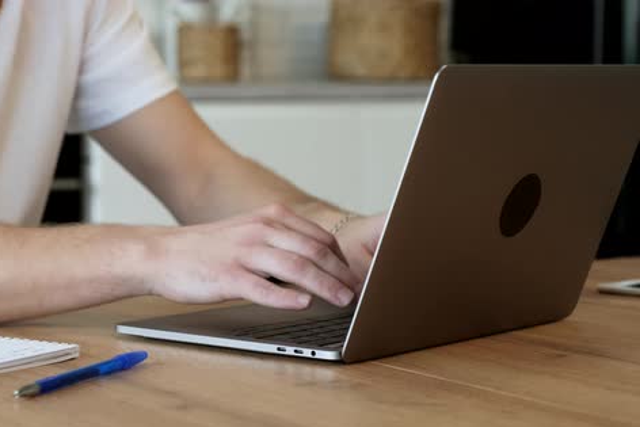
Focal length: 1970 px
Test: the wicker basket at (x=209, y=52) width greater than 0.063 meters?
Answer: Yes
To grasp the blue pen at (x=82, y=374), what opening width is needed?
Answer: 0.01 meters
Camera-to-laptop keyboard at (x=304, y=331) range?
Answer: 1.95 meters
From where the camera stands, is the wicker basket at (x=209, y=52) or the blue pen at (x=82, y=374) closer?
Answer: The blue pen
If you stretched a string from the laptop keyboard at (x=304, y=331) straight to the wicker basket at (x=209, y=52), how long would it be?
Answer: 2.78 meters
